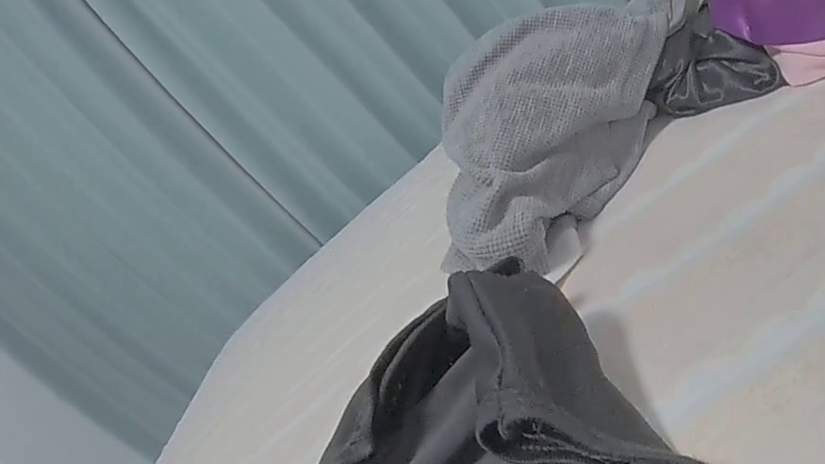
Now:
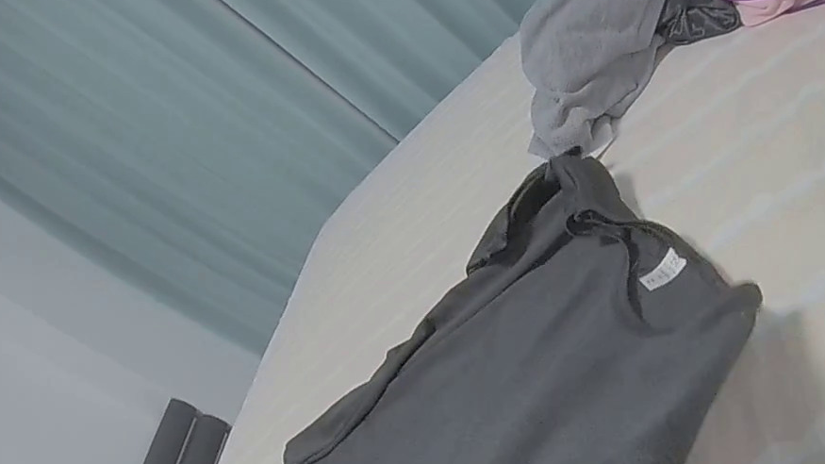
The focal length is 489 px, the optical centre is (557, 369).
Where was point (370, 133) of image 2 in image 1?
[296, 237]
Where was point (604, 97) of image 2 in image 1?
[568, 185]
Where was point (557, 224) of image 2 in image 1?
[464, 418]
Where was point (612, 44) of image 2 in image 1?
[583, 104]
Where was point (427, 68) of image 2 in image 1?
[362, 172]
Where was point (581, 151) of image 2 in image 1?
[522, 268]
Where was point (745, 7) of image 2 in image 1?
[791, 55]
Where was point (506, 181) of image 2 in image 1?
[413, 313]
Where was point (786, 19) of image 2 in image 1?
out of view
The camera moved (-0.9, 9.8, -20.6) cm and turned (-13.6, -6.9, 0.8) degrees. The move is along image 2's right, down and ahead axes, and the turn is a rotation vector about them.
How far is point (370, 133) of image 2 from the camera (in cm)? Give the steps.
Match in image 1: (296, 237)
Lens distortion: too large to triangulate
Depth by eye ≈ 162.3 cm
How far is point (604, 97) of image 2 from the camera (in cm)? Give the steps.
Match in image 1: (568, 185)
Lens distortion: too large to triangulate
Depth by eye ≈ 46.6 cm
